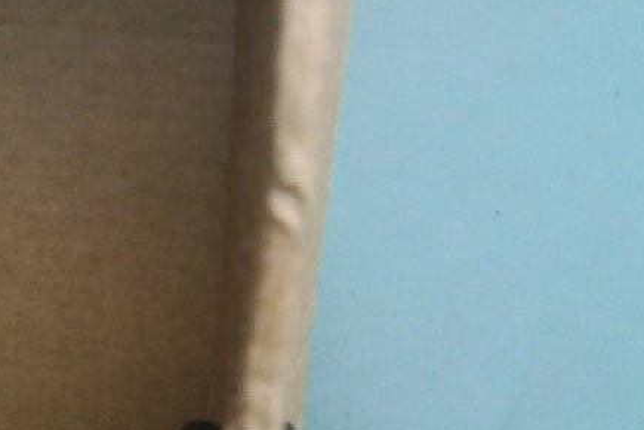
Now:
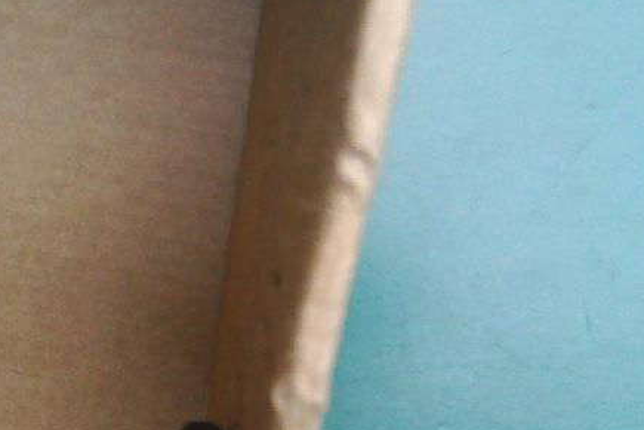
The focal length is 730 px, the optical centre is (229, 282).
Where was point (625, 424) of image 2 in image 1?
out of view
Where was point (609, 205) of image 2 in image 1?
[345, 421]
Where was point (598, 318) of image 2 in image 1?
out of view
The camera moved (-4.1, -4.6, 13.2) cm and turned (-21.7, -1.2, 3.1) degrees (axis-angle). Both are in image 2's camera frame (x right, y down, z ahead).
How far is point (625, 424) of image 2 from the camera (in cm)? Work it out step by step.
Match in image 1: out of view, so can't triangulate
Depth ≈ 20.1 cm
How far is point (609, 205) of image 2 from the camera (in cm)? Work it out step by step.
Match in image 1: (345, 421)
Lens distortion: small
With the camera's turn undone = (345, 421) rotated by (21.7, 1.2, -3.1) degrees = (361, 134)
Shift in x = 361 − 609 = -248 px
Pixels from centre = 361 − 229 = 132 px
Depth = (focal length × move right − pixels from centre × move ahead) ÷ shift = (730 × (-4.1) − 132 × 13.2) ÷ (-248) = (-2993 − 1742.4) ÷ (-248) = -4735.4 ÷ (-248) = 19.1 cm
